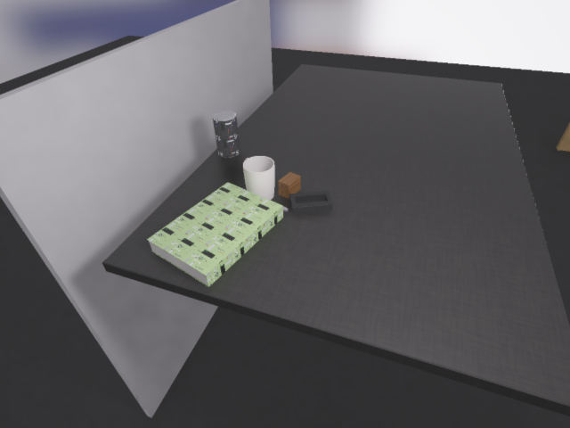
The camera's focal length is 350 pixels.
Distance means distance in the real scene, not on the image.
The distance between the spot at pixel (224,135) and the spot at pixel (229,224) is 334 mm.
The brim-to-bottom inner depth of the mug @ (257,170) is 90 mm.
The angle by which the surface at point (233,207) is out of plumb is 90°.
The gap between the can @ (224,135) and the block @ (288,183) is 217 mm.
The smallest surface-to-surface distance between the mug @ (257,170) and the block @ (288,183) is 8 mm.
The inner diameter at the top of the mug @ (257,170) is 71 mm.
